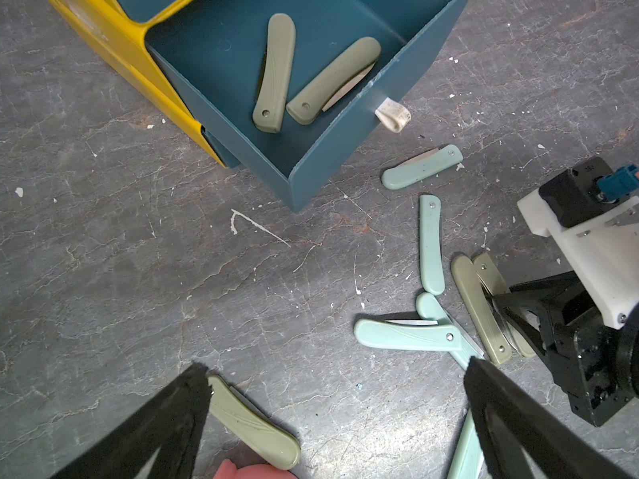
Is the camera closer to the surface at [21, 338] than to the surface at [158, 18]? (yes/no) No.
Is the camera closer to the surface at [217, 129] than to the surface at [614, 147]? (yes/no) Yes.
Range to the surface at [446, 406]? About 242 mm.
Using depth, how far is the surface at [446, 406] from the surface at [344, 402]? About 93 mm.
Depth to the surface at [164, 377], please. About 247 mm.
In this picture, how far from the camera is the surface at [344, 402]? About 243 mm.
